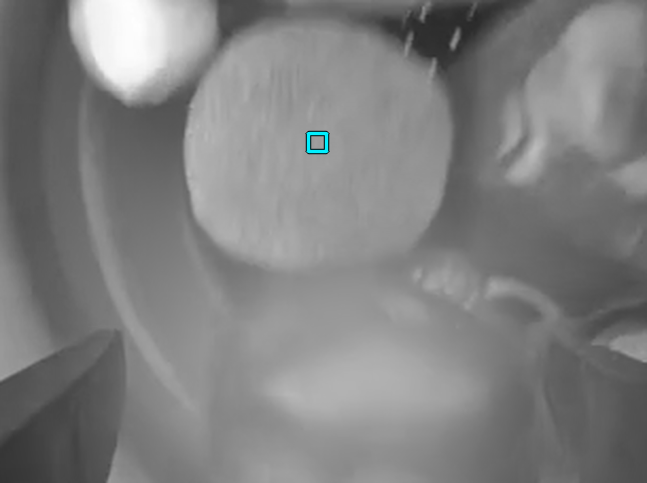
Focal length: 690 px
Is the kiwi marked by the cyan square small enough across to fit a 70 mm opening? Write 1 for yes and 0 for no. 1
